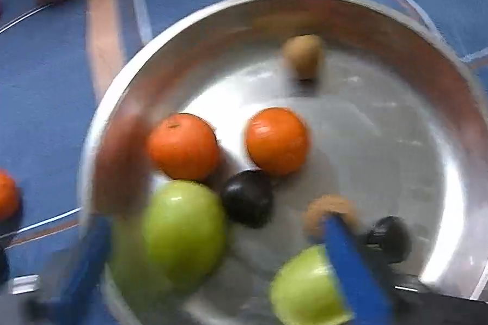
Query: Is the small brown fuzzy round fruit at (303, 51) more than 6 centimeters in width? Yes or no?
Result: no
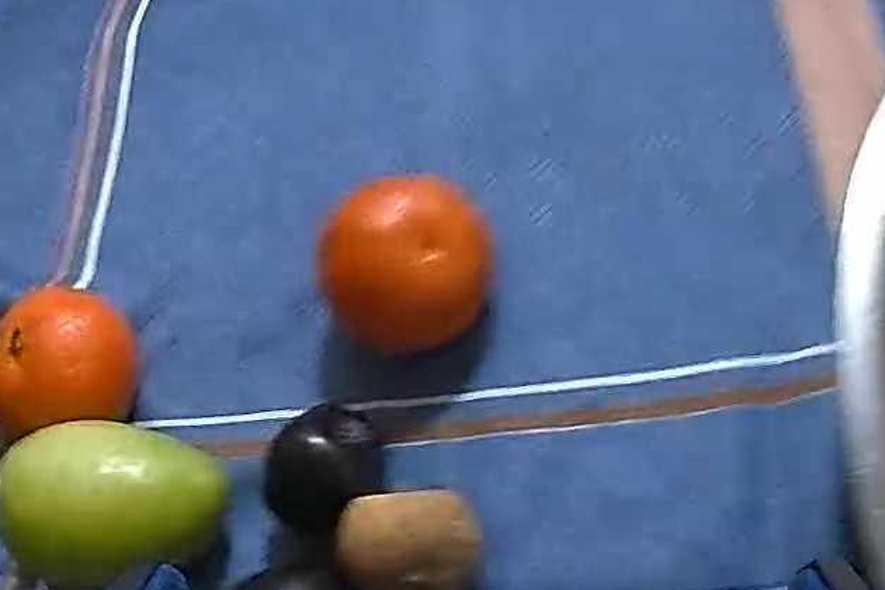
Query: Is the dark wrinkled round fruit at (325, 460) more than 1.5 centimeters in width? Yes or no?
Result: yes
